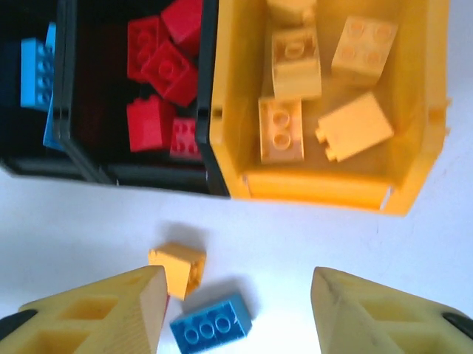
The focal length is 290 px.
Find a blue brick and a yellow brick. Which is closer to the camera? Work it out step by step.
Blue brick: pixel (37, 55), depth ≈ 28.4 cm
Yellow brick: pixel (182, 262), depth ≈ 23.6 cm
Comparison: 23.6 < 28.4
Answer: yellow brick
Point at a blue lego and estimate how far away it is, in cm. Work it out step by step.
Location: (220, 324)
Endpoints: (176, 342), (248, 311)
Size in the image = √((248 − 176)² + (342 − 311)²) = 78 px
Physical size ≈ 6.8 cm
Distance = focal length × physical size ÷ size in the image = 290 × 6.8 ÷ 78 = 25.3 cm
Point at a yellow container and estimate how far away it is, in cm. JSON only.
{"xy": [381, 180], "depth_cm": 18.2}
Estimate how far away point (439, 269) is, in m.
0.206
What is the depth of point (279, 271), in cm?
24.2
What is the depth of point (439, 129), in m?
0.140
